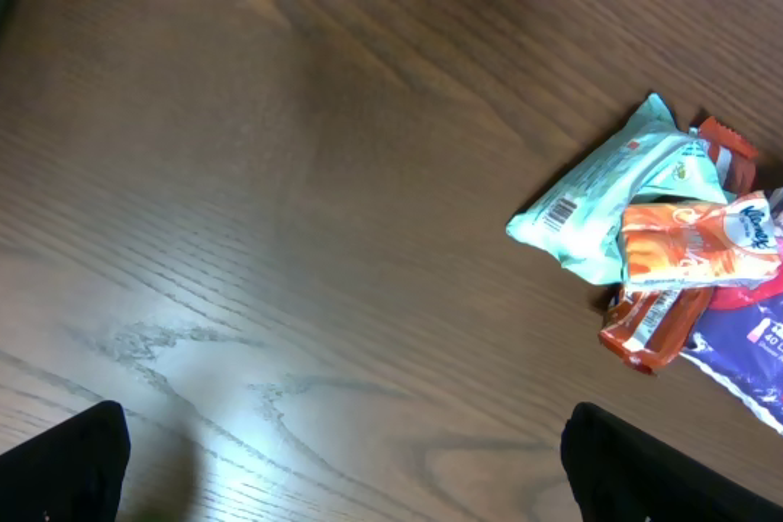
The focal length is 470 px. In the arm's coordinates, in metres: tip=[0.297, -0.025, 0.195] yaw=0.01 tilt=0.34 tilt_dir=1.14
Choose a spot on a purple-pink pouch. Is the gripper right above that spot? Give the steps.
Purple-pink pouch: pixel (744, 347)
Spot straight below the gripper: (294, 266)
Offset right in the image ≈ 0.270 m
Offset up in the image ≈ -0.045 m
Image right, in the arm's axes = (cos(yaw), sin(yaw)) = (cos(0.01), sin(0.01)) = (1.000, 0.010)
Image up, in the arm's axes = (-sin(yaw), cos(yaw)) = (-0.010, 1.000)
Move = offset right × image right + offset up × image up = 0.270 × (1.000, 0.010) + (-0.045) × (-0.010, 1.000) = (0.270, -0.042) m
New position = tip + move = (0.297, -0.025) + (0.270, -0.042) = (0.567, -0.067) m
Distance to move = √(0.270² + (-0.042)²) = 0.273 m
Lined up (within 0.02 m)? 0.273 ≥ 0.02, so no
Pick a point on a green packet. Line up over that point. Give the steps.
Green packet: pixel (651, 164)
Spot straight below the gripper: (294, 266)
Offset right in the image ≈ 0.200 m
Offset up in the image ≈ 0.064 m
Image right, in the arm's axes = (cos(yaw), sin(yaw)) = (cos(0.01), sin(0.01)) = (1.000, 0.010)
Image up, in the arm's axes = (-sin(yaw), cos(yaw)) = (-0.010, 1.000)
Move = offset right × image right + offset up × image up = 0.200 × (1.000, 0.010) + 0.064 × (-0.010, 1.000) = (0.199, 0.066) m
New position = tip + move = (0.297, -0.025) + (0.199, 0.066) = (0.496, 0.041) m
Distance to move = √(0.199² + 0.066²) = 0.210 m
Lined up to begin with (within 0.02 m)? 0.210 ≥ 0.02, so no
